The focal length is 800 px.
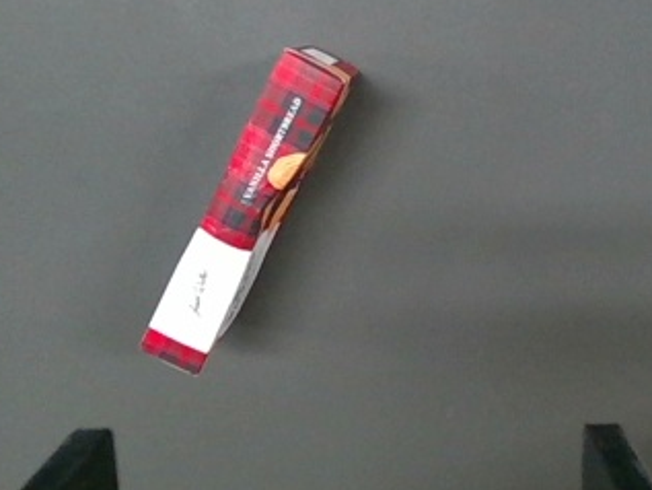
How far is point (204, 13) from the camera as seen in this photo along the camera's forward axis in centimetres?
54.8

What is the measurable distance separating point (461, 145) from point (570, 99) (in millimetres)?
83

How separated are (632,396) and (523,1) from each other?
30.3cm

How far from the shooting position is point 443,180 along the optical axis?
0.56 meters

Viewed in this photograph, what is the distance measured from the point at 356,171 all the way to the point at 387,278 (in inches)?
3.20

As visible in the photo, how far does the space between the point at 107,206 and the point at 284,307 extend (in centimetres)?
14.6

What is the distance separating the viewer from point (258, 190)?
1.586ft

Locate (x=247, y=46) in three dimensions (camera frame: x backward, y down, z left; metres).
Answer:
(-0.551, -0.138, 0.054)

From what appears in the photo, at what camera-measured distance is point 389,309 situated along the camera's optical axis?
58.8cm

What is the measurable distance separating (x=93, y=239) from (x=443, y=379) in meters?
0.28

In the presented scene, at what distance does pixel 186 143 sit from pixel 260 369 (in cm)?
17.5

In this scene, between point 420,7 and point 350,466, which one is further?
point 350,466

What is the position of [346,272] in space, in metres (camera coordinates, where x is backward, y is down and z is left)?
(-0.585, 0.019, -0.016)

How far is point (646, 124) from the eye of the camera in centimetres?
54.0

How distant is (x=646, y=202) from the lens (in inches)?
21.77

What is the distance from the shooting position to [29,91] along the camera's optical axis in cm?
57.3

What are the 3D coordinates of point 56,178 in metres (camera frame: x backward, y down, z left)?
(-0.587, -0.049, 0.191)

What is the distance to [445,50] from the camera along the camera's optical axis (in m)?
0.54

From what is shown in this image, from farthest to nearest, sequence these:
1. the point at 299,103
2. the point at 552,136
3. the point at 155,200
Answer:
1. the point at 155,200
2. the point at 552,136
3. the point at 299,103

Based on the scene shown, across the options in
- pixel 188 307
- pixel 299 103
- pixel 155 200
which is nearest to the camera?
pixel 299 103

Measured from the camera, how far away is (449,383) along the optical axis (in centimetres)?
59.8

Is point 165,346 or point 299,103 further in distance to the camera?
point 165,346

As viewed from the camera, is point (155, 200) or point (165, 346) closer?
point (165, 346)
